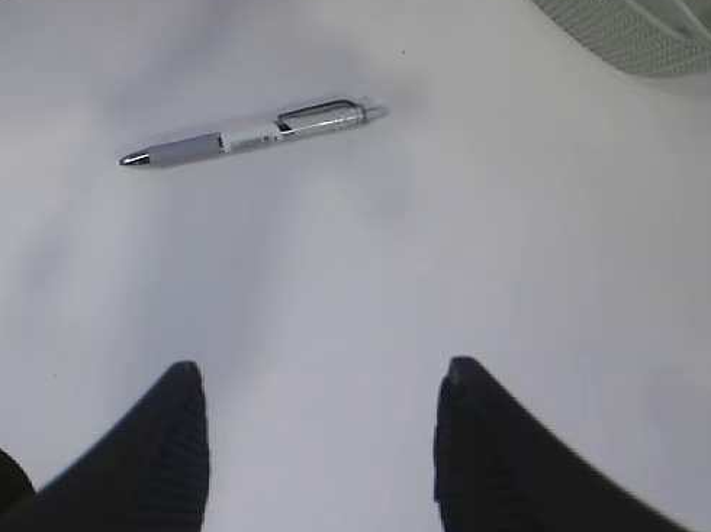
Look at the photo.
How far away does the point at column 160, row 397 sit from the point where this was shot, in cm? approx. 10.2 centimetres
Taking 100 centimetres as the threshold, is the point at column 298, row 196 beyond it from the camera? nope
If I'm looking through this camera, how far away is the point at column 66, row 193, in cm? approx. 37.7 centimetres
